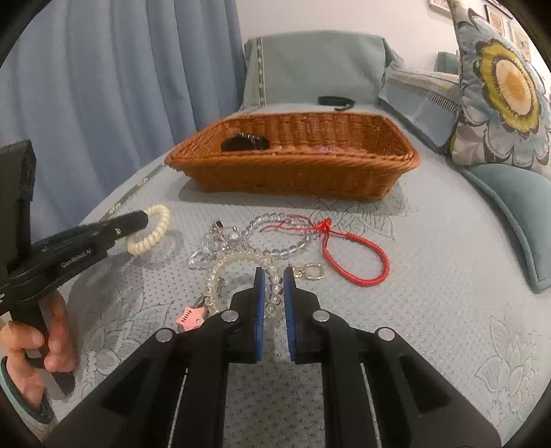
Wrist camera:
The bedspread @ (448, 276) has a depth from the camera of 13 centimetres.
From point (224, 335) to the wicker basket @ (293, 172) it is 17 centimetres.
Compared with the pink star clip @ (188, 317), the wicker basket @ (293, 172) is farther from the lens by 8 centimetres.
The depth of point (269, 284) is 12 centimetres.
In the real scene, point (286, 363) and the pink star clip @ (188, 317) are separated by 7 centimetres, point to point.
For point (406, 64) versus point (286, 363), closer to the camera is point (286, 363).
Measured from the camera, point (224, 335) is 7 centimetres away.
